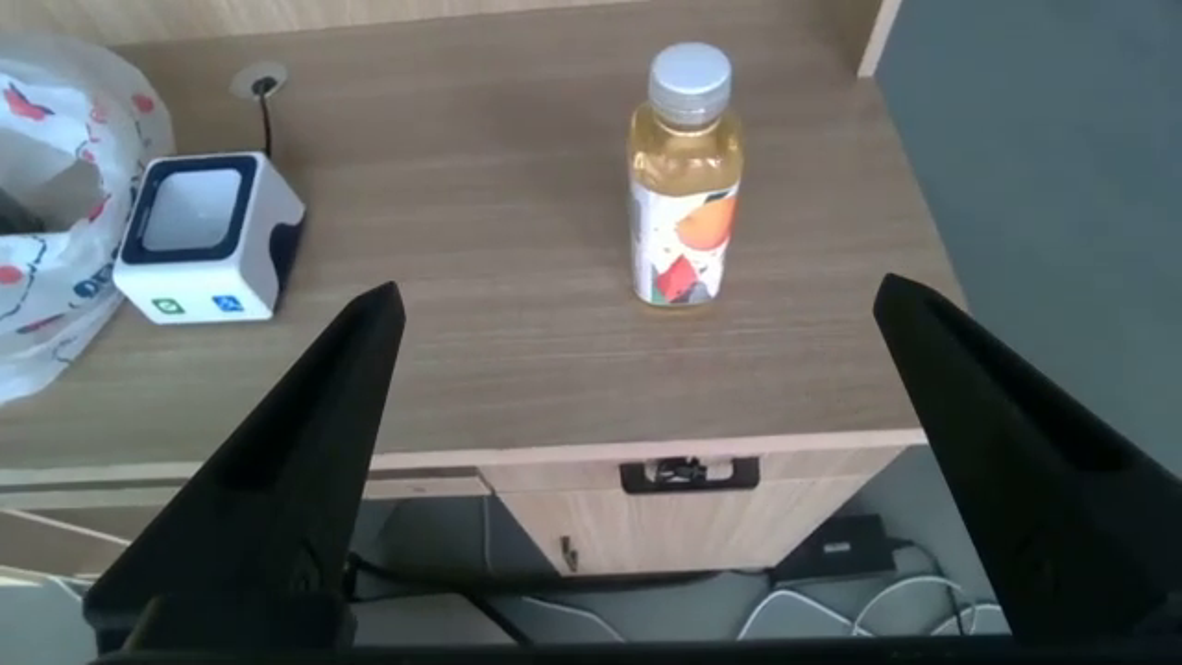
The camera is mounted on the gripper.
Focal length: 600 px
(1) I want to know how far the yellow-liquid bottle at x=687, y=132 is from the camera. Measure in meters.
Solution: It's roughly 0.306 meters from the lens.
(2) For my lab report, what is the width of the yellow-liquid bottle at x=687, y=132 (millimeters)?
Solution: Maybe 59 millimeters.
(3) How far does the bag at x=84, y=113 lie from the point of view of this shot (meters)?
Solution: Somewhere near 0.440 meters.
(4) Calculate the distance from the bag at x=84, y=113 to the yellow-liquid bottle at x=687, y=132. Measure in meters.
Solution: I'd say 0.448 meters.
